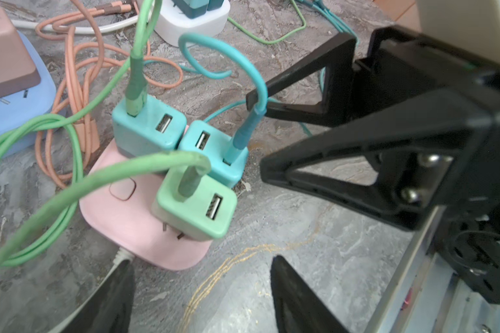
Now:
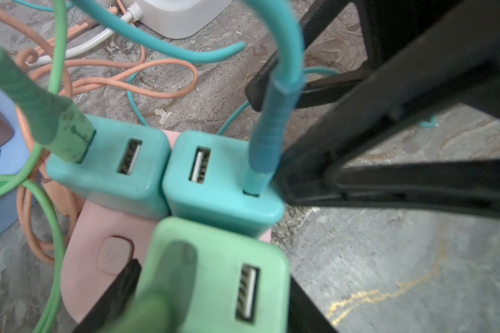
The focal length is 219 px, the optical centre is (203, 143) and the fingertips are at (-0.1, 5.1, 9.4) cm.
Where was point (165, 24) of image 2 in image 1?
[169, 33]
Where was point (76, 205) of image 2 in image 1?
[100, 145]
